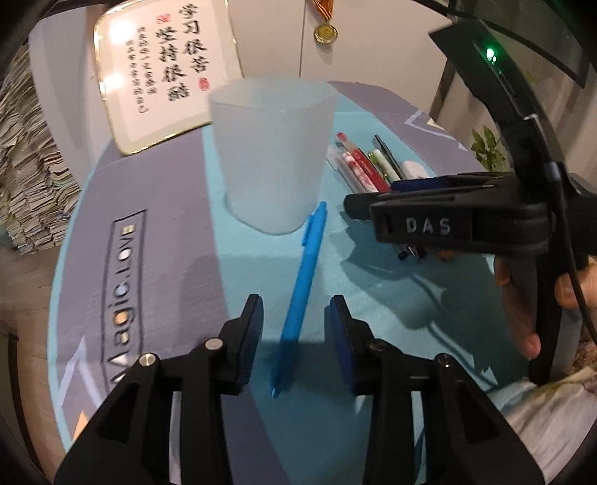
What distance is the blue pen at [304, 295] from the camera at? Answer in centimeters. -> 13.3 centimeters from the camera.
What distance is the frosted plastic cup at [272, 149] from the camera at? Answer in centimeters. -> 10.6 centimeters from the camera.
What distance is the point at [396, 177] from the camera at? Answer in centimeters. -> 20.7 centimeters from the camera.
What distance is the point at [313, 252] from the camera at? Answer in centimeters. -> 15.1 centimeters from the camera.
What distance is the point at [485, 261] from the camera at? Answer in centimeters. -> 16.4 centimeters from the camera.
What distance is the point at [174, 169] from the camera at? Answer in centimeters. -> 20.5 centimeters from the camera.
